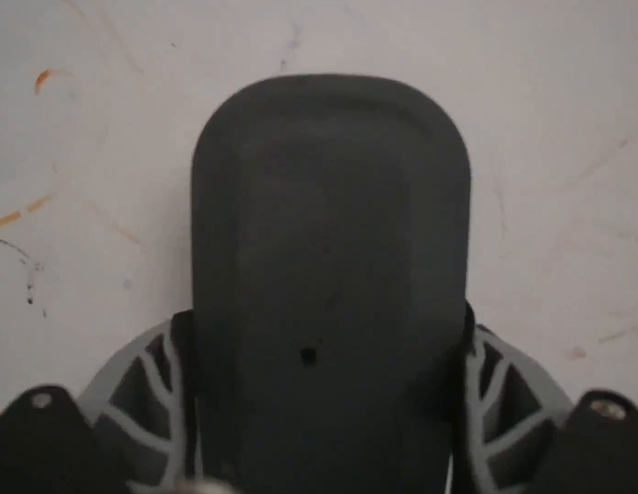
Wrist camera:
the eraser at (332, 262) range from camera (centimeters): 9.2
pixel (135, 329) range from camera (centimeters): 12.2
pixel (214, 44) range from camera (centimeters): 10.5
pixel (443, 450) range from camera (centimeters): 10.3
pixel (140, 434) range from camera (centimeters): 7.4
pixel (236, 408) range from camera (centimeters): 10.1
